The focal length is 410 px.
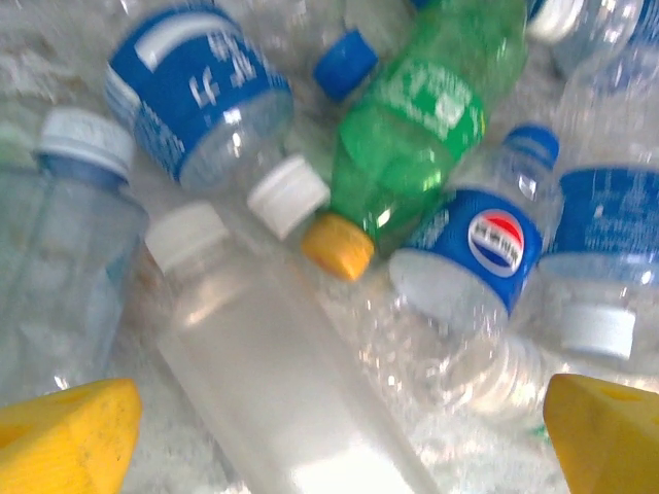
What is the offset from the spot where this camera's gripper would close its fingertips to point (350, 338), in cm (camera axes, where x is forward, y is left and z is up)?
(10.7, -0.7, -1.0)

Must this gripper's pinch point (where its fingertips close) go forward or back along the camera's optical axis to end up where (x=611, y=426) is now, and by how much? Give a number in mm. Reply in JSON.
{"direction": "back", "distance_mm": 21}

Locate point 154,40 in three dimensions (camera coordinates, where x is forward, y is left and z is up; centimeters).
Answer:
(13.9, 6.2, 7.2)

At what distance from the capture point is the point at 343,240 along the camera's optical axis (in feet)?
0.551

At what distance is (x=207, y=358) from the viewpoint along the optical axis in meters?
0.158

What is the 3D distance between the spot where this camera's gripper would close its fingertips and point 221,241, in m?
0.089

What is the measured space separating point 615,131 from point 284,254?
24.2cm

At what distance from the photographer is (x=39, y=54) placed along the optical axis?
0.187m

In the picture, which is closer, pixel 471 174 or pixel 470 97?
pixel 470 97

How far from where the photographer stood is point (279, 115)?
0.163 meters

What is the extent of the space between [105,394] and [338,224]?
0.107m

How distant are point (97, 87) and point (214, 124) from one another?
89 mm

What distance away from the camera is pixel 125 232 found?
0.156 metres

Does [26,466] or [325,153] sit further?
[325,153]

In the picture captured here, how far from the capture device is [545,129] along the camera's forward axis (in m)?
0.215

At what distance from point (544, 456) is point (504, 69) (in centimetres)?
20.2

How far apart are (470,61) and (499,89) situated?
0.079ft

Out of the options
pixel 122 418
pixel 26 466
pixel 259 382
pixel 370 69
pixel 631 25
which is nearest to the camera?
pixel 26 466

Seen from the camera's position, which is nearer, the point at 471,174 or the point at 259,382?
the point at 259,382

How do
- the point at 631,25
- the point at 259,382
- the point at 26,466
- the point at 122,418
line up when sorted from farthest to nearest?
1. the point at 631,25
2. the point at 259,382
3. the point at 122,418
4. the point at 26,466

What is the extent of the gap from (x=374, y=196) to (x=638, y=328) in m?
0.199

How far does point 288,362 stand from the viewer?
161 mm

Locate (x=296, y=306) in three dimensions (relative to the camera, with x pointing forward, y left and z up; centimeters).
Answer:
(17.2, 1.6, -2.5)

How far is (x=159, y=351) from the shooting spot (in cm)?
17.7

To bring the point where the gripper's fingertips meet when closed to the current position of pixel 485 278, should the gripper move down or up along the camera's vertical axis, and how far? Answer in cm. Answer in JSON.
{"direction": "up", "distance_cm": 2.3}

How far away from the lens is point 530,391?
0.171m

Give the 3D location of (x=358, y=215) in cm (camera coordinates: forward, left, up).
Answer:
(17.5, -1.0, 1.4)
